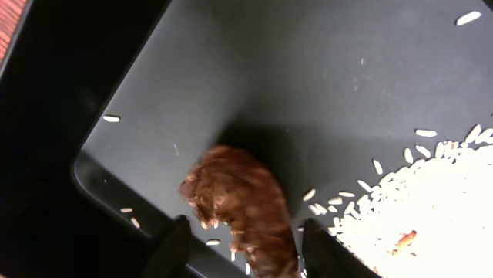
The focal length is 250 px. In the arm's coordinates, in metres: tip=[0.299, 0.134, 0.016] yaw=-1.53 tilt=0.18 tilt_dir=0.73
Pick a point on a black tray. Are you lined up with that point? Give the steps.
Black tray: at (323, 85)
Where the gripper would land: (244, 228)
Error right in the picture ≈ 0.027 m
Error up in the picture ≈ 0.053 m
Picture right, in the arm's axes = (cos(yaw), sin(yaw)) = (cos(-1.53), sin(-1.53)) = (0.041, -0.999)
Picture up, in the arm's axes = (-sin(yaw), cos(yaw)) = (0.999, 0.041)
Move = error right × picture right + error up × picture up = 0.027 × (0.041, -0.999) + 0.053 × (0.999, 0.041) = (0.054, -0.025) m
Target = tip + move = (0.299, 0.134) + (0.054, -0.025) = (0.353, 0.109) m
Length of the move = √(0.054² + (-0.025)²) = 0.060 m
Lined up (within 0.02 m)? 0.060 ≥ 0.02, so no
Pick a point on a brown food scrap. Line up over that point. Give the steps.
Brown food scrap: at (234, 202)
Where the gripper would land: (244, 228)
Error right in the picture ≈ -0.003 m
Error up in the picture ≈ 0.013 m
Picture right, in the arm's axes = (cos(yaw), sin(yaw)) = (cos(-1.53), sin(-1.53)) = (0.041, -0.999)
Picture up, in the arm's axes = (-sin(yaw), cos(yaw)) = (0.999, 0.041)
Move = error right × picture right + error up × picture up = -0.003 × (0.041, -0.999) + 0.013 × (0.999, 0.041) = (0.013, 0.004) m
Target = tip + move = (0.299, 0.134) + (0.013, 0.004) = (0.312, 0.138) m
Length of the move = √(0.013² + 0.004²) = 0.014 m
Lined up before moving (within 0.02 m)? 0.014 < 0.02, so yes
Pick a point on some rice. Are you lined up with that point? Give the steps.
Rice: at (439, 192)
Where the gripper would land: (244, 228)
Error right in the picture ≈ 0.077 m
Error up in the picture ≈ 0.012 m
Picture right, in the arm's axes = (cos(yaw), sin(yaw)) = (cos(-1.53), sin(-1.53)) = (0.041, -0.999)
Picture up, in the arm's axes = (-sin(yaw), cos(yaw)) = (0.999, 0.041)
Move = error right × picture right + error up × picture up = 0.077 × (0.041, -0.999) + 0.012 × (0.999, 0.041) = (0.015, -0.076) m
Target = tip + move = (0.299, 0.134) + (0.015, -0.076) = (0.314, 0.058) m
Length of the move = √(0.015² + (-0.076)²) = 0.077 m
Lined up (within 0.02 m)? 0.077 ≥ 0.02, so no
